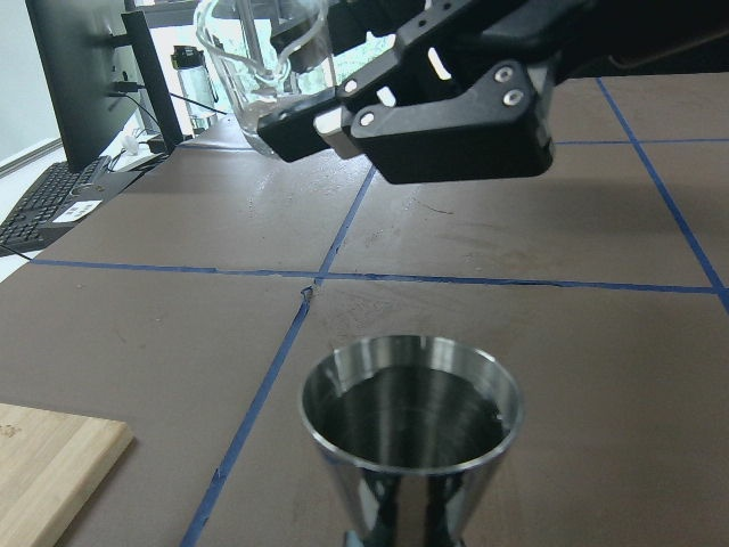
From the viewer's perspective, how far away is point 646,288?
51.5 centimetres

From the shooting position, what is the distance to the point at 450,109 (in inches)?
6.38

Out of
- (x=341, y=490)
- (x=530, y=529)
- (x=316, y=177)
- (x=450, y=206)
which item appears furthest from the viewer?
(x=316, y=177)

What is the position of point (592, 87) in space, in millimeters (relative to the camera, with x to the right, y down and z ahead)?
(469, -390, 1090)

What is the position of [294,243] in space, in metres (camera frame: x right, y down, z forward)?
(-0.088, -0.042, 0.662)

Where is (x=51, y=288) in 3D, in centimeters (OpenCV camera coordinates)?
(-37.1, 1.5, 62.6)

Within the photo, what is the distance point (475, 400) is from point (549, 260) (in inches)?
17.82

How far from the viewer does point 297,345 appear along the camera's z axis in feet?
1.625

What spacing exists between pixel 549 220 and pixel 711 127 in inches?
16.70

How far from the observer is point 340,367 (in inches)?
6.14

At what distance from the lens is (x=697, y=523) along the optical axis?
1.047 feet

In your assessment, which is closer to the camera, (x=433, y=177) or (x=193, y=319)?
(x=433, y=177)

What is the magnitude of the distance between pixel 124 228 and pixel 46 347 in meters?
0.254

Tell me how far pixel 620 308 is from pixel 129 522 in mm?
443

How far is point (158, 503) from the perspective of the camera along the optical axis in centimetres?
36.9

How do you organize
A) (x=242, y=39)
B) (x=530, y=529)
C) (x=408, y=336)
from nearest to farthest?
(x=408, y=336), (x=242, y=39), (x=530, y=529)

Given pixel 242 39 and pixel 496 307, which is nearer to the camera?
pixel 242 39

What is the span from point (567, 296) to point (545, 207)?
19.2 centimetres

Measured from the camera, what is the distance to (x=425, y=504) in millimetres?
121

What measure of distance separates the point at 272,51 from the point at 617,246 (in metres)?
0.490

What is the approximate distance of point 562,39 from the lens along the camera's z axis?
15.2 cm

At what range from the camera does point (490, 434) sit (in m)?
0.148

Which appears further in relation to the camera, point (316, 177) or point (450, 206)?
point (316, 177)
